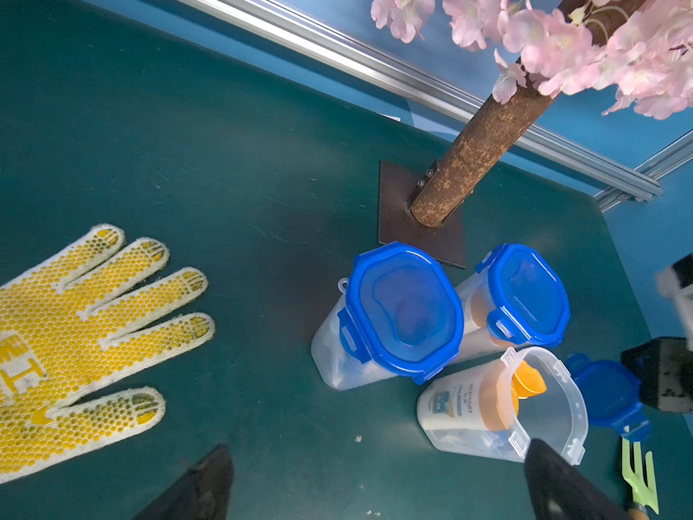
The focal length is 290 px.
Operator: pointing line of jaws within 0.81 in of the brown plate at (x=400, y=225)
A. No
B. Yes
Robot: A. No
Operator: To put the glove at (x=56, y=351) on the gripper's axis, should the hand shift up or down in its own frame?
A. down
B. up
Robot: A. down
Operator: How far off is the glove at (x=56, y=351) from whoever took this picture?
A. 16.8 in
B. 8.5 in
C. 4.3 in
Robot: B. 8.5 in
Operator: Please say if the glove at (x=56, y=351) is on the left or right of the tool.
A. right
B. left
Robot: B. left
